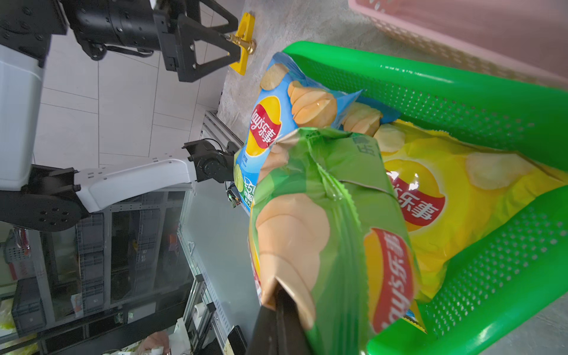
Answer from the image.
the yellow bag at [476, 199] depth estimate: 0.18 m.
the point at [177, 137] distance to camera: 0.72 m.
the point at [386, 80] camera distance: 0.20 m.
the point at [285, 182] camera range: 0.10 m.
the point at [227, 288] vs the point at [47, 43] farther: The point at [227, 288].
